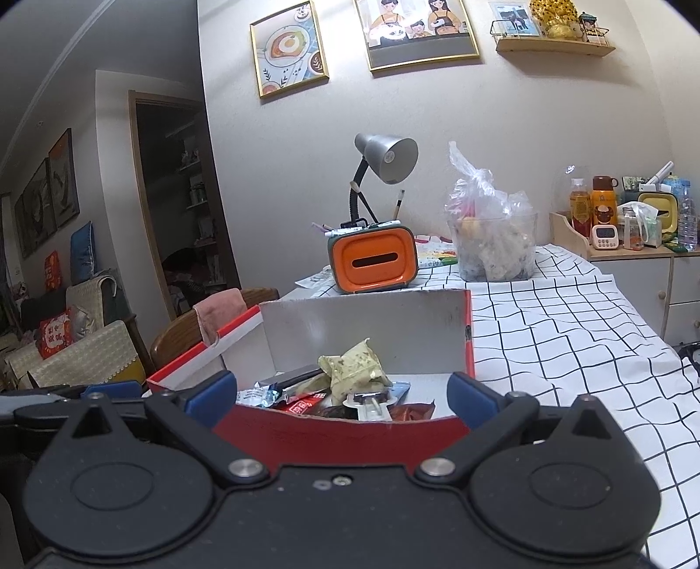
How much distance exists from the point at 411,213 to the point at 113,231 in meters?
1.80

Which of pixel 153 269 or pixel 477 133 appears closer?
pixel 477 133

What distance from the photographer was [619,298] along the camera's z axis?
1.436 feet

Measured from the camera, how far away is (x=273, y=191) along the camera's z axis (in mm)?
1204

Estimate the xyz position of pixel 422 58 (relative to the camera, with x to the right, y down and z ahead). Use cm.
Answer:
(26.2, -80.1, 85.6)

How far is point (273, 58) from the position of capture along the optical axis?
1.00 m

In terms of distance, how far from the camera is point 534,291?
1.839 ft

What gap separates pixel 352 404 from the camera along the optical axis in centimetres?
29.8

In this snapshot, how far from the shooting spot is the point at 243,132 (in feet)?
3.81

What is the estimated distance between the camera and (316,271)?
1.24 m

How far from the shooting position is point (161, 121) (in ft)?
8.08

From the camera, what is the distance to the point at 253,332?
0.42 metres

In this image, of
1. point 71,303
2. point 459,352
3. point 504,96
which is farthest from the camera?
point 71,303

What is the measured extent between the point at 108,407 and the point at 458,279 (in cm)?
73.1

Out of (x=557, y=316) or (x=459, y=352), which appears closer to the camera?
(x=459, y=352)

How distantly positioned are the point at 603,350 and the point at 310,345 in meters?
0.38

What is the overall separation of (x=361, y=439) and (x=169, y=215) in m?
3.66

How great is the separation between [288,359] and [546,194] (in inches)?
37.34

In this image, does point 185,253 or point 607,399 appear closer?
point 607,399

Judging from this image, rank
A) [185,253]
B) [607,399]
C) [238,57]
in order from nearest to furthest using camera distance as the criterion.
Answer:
[607,399]
[238,57]
[185,253]

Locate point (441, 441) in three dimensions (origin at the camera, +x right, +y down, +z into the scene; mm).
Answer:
(54, 79, 162)

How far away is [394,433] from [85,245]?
2.38m

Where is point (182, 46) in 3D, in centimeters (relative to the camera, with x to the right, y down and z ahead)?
(-131.6, -204.3, 180.6)
